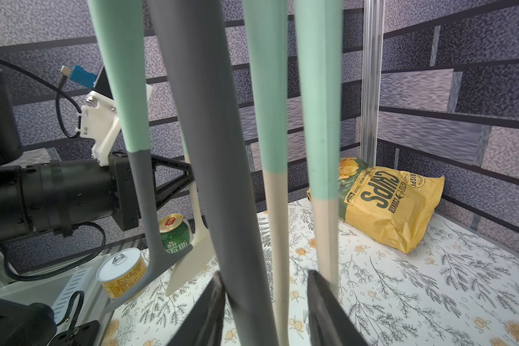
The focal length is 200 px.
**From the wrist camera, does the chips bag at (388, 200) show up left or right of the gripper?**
Right, I think.

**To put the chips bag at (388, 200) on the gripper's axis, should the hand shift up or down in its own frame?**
Go down.

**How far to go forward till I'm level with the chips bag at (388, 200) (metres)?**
About 0.291 metres.

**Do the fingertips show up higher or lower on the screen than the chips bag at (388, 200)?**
In the frame, the fingertips appear lower than the chips bag at (388, 200).

